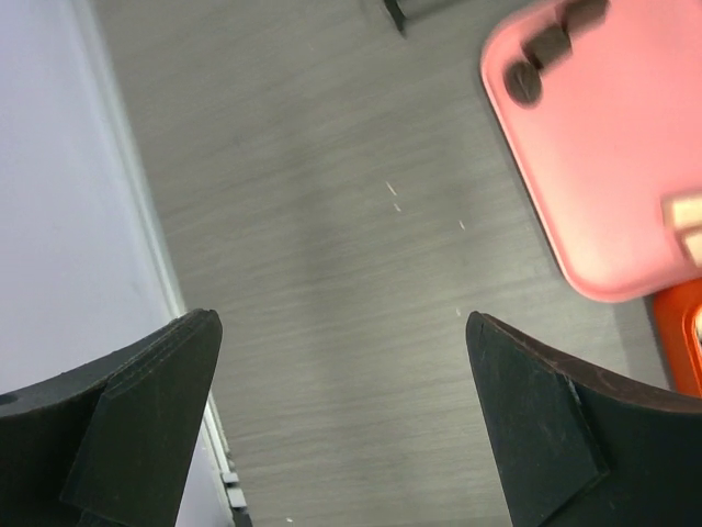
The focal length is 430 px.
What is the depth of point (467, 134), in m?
0.343
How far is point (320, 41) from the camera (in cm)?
36.9
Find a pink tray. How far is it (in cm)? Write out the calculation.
Location: (608, 143)
Edge pixels: (591, 29), (591, 298)
Apparent size = 298 − 29 = 269 px
Actual size ≈ 19.5 cm
Distance from the camera = focal length × actual size / apparent size = 430 × 19.5 / 269 = 31.2 cm
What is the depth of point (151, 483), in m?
0.098
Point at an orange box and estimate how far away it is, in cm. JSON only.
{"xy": [676, 304], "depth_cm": 28.2}
